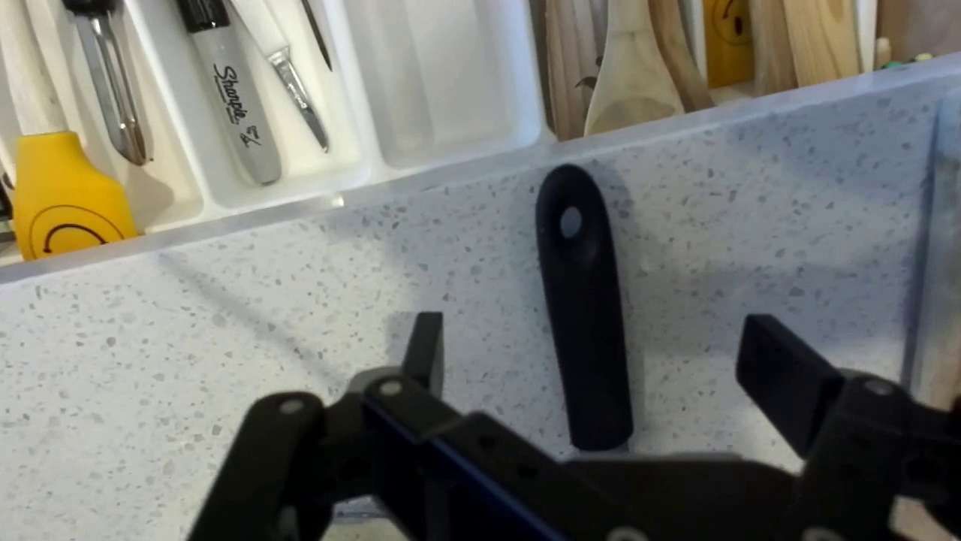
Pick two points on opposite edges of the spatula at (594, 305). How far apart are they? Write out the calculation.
Physical span ≈ 2.7 cm
Edge pixels: (548, 313), (621, 301)
Span in the image = √((621 − 548)² + (313 − 301)²) = 74 px
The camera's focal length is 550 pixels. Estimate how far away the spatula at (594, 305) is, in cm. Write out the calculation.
Depth = focal length × physical span ÷ span in the image = 550 × 2.7 ÷ 74 = 20.1 cm
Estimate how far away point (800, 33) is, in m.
0.296
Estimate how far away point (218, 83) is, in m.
0.311
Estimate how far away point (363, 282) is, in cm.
21.0
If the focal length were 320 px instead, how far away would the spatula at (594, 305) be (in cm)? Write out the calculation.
Depth = focal length × physical span ÷ span in the image = 320 × 2.7 ÷ 74 = 11.7 cm
